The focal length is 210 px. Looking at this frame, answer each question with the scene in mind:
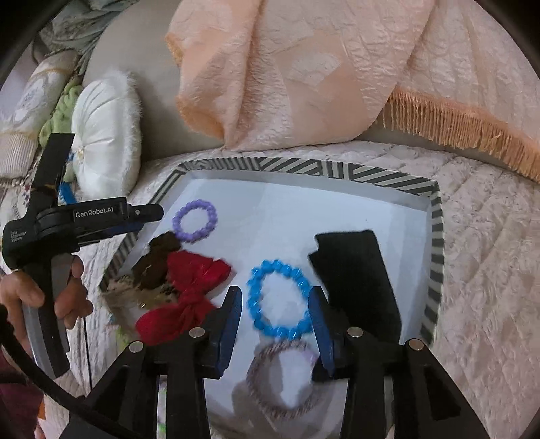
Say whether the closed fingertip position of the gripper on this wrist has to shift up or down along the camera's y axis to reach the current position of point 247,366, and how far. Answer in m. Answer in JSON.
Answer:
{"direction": "down", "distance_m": 0.059}

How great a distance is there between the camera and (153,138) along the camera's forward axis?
43.3 cm

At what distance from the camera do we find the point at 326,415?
10.0cm

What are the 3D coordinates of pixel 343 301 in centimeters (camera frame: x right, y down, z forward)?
(4.3, 3.7, 11.7)

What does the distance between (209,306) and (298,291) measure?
0.073 m

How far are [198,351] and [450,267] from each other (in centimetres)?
18.2

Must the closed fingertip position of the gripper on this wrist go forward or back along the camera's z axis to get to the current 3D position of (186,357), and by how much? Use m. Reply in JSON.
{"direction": "back", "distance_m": 0.068}

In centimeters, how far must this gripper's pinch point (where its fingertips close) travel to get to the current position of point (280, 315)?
3.1

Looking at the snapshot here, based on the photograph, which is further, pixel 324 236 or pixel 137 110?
pixel 137 110

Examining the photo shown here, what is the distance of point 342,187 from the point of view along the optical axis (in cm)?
18.8

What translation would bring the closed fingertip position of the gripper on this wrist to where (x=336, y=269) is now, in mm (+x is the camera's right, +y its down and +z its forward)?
(41, -17, 1)

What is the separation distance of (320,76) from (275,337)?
26.0 centimetres

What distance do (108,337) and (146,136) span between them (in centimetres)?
47.9

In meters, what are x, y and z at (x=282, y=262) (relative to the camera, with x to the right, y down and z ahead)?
(0.009, 0.019, 0.175)

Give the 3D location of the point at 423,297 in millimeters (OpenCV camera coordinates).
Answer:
(103, 39, 110)

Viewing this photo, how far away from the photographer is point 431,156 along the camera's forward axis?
0.184 metres

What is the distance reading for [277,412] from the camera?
10.9 centimetres

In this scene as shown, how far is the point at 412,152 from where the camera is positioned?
0.197 metres

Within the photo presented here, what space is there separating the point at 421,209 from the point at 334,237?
0.313ft

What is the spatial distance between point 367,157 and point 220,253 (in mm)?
200

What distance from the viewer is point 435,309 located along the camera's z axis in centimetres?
8.8

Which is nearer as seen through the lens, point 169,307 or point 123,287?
point 169,307

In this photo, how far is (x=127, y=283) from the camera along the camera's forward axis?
199 millimetres

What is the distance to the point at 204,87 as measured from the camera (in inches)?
8.94

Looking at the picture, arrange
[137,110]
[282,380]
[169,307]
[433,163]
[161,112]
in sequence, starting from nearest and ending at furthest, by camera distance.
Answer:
1. [282,380]
2. [169,307]
3. [433,163]
4. [137,110]
5. [161,112]

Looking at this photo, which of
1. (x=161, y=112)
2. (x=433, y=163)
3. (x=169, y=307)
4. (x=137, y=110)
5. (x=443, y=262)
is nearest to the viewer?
(x=443, y=262)

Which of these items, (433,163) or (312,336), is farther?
(433,163)
